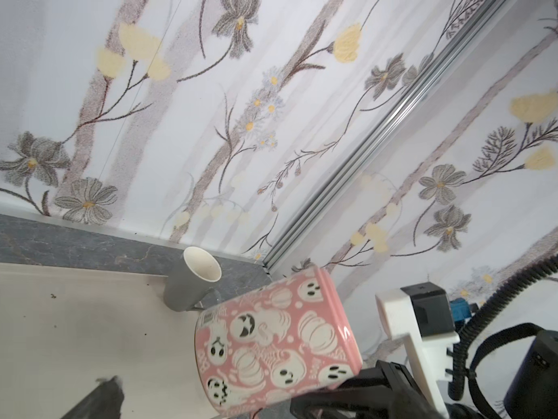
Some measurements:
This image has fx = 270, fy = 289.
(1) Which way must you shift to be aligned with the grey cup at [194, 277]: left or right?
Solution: left
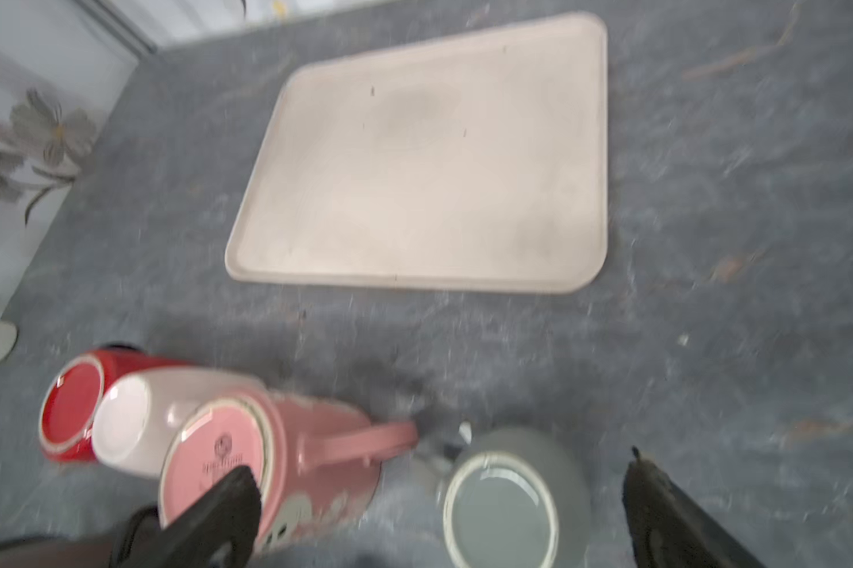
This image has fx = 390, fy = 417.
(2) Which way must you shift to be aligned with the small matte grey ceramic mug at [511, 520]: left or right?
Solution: right
